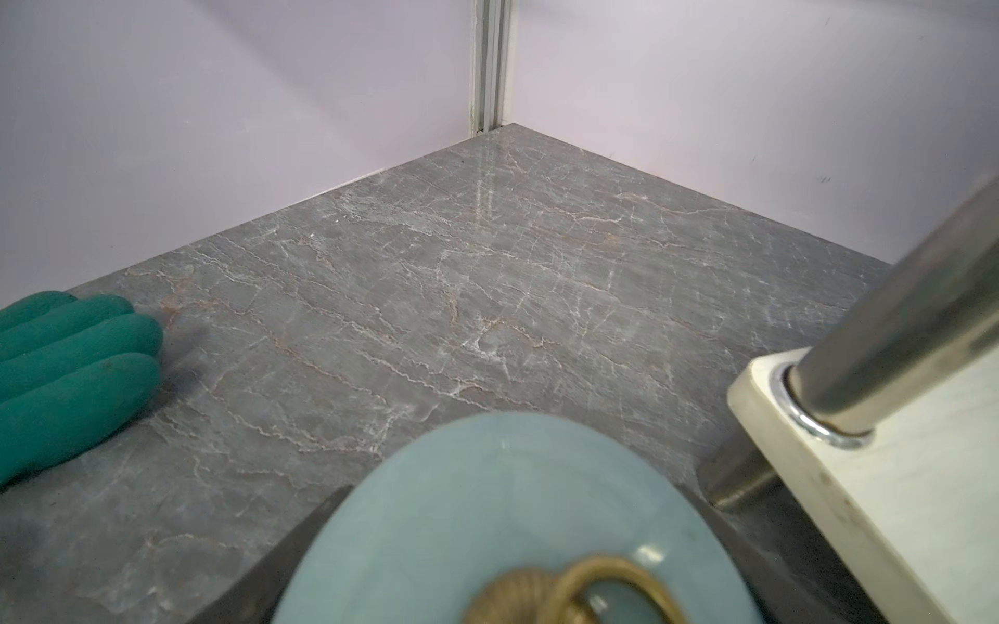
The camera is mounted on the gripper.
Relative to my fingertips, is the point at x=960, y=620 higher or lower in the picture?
lower
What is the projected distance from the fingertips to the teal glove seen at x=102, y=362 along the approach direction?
5.9 cm
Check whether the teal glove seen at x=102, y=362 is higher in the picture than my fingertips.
yes
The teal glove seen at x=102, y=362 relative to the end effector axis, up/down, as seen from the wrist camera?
up 0.2 cm
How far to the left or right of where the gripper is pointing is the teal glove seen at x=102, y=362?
left 16.9 cm
